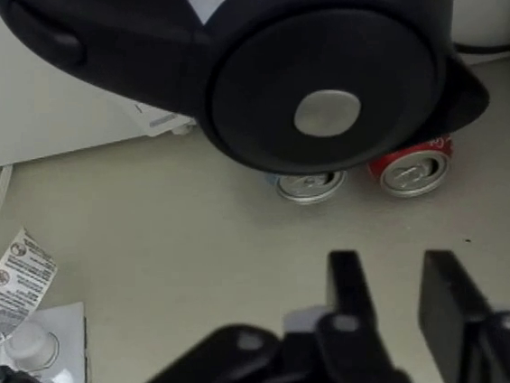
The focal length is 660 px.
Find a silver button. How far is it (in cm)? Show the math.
Pixel: (328, 114)
Edges: (294, 114), (358, 114)
Size in pixels = 358 - 294 = 64 px
Physical size ~ 2.6 cm
Depth = focal length * physical size / size in pixels = 660 * 2.6 / 64 = 26.8 cm
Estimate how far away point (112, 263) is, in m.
0.524
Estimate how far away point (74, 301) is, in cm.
51.2
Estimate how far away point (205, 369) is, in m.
0.112
